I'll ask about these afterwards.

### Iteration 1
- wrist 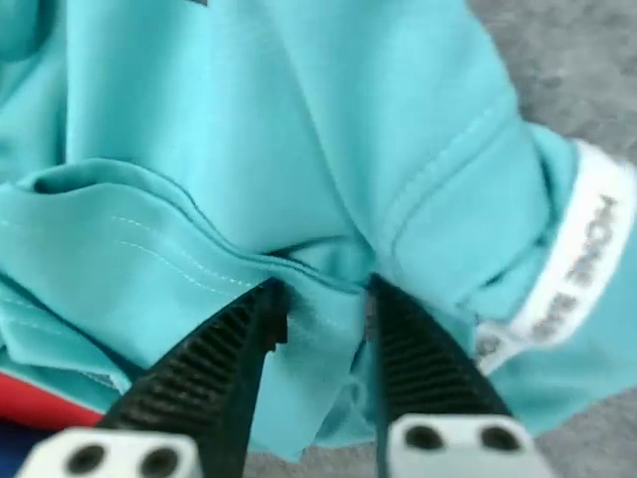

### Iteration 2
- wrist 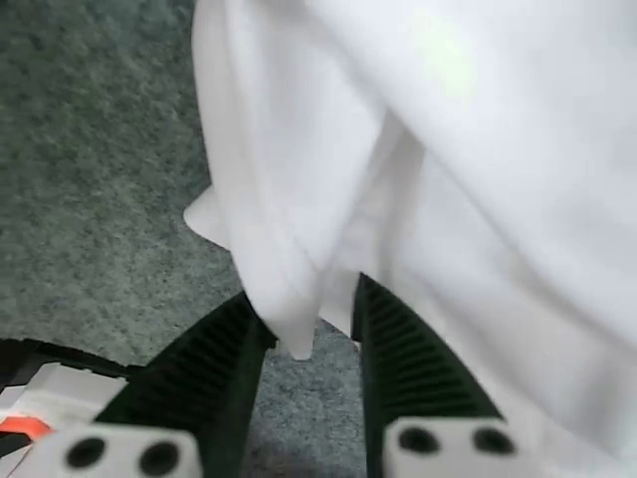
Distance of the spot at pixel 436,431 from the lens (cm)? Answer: 7.8 cm
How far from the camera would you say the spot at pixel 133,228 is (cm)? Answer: 15.1 cm
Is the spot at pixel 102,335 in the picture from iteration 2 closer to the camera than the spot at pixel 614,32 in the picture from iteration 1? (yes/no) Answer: no
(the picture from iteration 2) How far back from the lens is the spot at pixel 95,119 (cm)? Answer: 12.8 cm
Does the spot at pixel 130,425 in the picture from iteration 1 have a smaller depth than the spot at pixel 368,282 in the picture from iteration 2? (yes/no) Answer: yes
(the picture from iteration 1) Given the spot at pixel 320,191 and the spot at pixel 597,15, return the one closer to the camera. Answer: the spot at pixel 597,15
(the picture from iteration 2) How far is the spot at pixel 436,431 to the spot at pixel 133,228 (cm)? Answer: 11.4 cm
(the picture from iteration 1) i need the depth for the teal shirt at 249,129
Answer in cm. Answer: 10.9 cm
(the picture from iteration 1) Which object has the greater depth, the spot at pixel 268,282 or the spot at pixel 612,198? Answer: the spot at pixel 268,282
